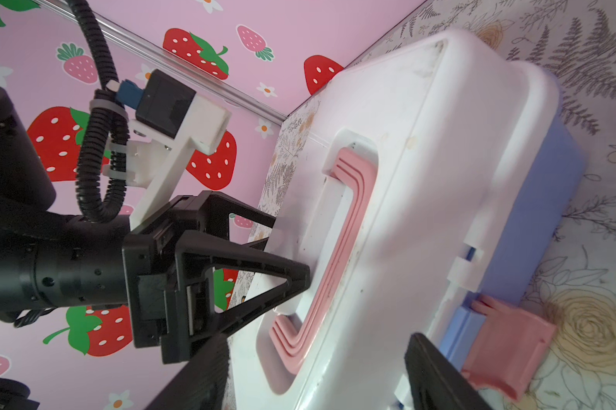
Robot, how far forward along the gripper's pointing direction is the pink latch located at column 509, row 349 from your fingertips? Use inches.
Roughly 1.4 inches

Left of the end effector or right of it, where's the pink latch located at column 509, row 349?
Right

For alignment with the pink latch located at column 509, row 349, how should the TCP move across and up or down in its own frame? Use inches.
4.4 inches to the right and 2.0 inches down

